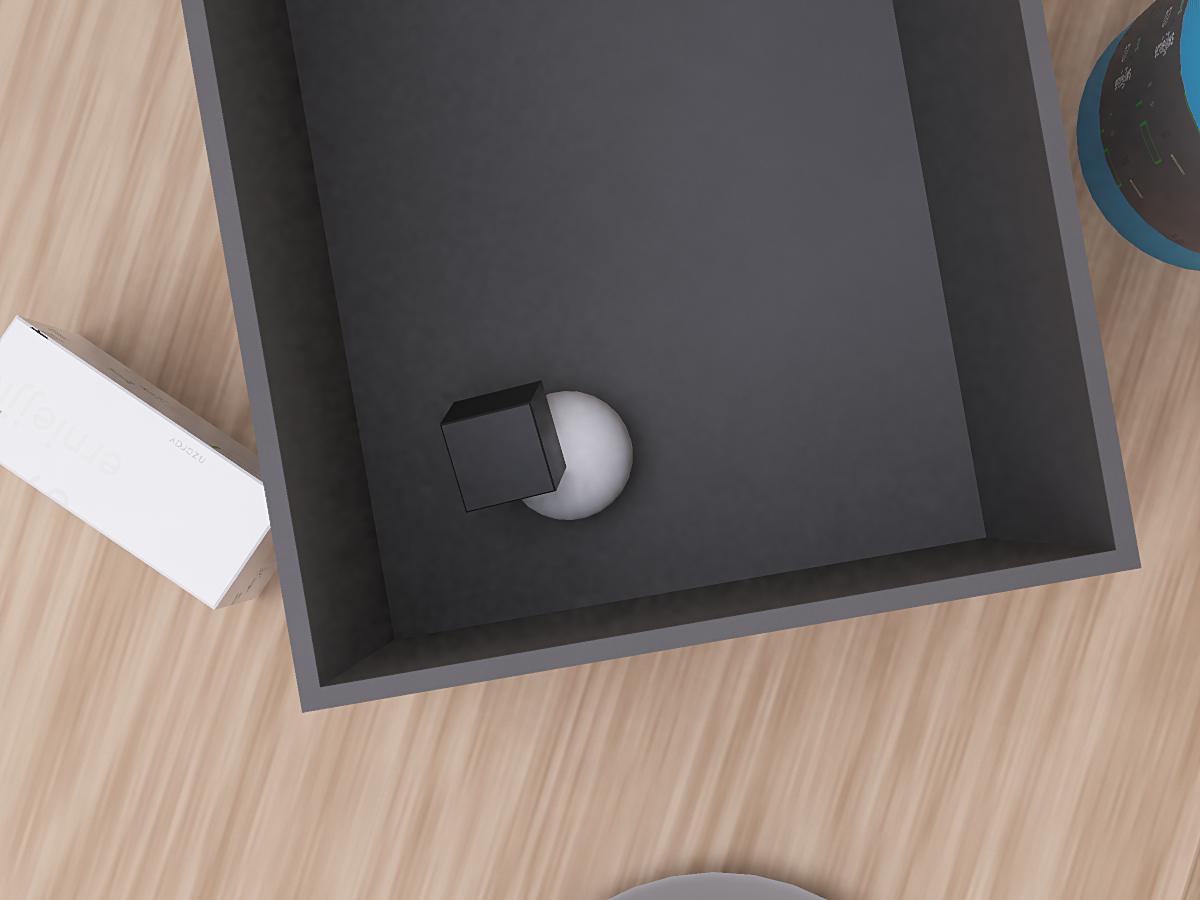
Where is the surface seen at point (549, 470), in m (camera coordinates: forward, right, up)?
(0.779, -0.015, -0.006)

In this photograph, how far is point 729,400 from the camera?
84.7 centimetres

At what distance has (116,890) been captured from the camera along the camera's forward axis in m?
0.85

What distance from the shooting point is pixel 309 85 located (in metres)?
0.85

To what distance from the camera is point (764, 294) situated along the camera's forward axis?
0.85 metres

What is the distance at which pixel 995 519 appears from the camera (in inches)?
32.22

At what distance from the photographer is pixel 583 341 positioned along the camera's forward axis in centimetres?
84.7

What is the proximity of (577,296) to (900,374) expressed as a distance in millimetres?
105

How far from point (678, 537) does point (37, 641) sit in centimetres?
20.6

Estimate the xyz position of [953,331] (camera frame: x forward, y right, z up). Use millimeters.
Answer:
(839, 111, 37)

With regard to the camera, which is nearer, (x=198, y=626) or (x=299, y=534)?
(x=299, y=534)

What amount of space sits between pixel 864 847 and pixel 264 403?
11.95 inches

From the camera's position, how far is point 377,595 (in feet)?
2.67

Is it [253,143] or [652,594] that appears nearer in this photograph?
[253,143]

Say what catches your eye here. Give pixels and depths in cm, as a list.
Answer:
- ball (586, 457): 80.8 cm
- cube (503, 446): 77.8 cm

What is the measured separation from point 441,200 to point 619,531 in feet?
0.39

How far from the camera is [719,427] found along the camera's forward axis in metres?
0.85

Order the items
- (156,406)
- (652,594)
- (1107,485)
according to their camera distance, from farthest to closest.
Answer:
(652,594), (156,406), (1107,485)
